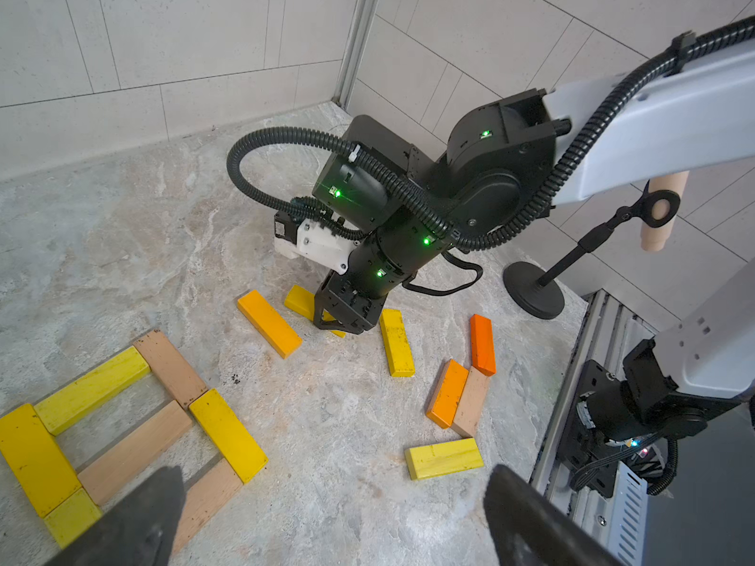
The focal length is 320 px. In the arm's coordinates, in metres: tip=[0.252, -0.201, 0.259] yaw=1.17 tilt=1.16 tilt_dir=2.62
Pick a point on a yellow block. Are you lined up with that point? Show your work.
Yellow block: at (302, 302)
Where the gripper would land, going straight down: (261, 535)
Error right in the picture: about 0.020 m
Error up in the picture: about 0.231 m
Picture right, in the arm's axes = (cos(yaw), sin(yaw)) = (cos(1.17), sin(1.17)) = (0.390, 0.921)
Picture up, in the arm's axes = (-sin(yaw), cos(yaw)) = (-0.921, 0.390)
Move = error right * picture right + error up * picture up = 0.020 * (0.390, 0.921) + 0.231 * (-0.921, 0.390) = (-0.205, 0.109) m
Target = tip + move = (0.252, -0.201) + (-0.205, 0.109) = (0.047, -0.092) m
Distance to move = sqrt((-0.205)^2 + 0.109^2) = 0.232 m
Lined up (within 0.02 m)? 0.232 >= 0.02, so no
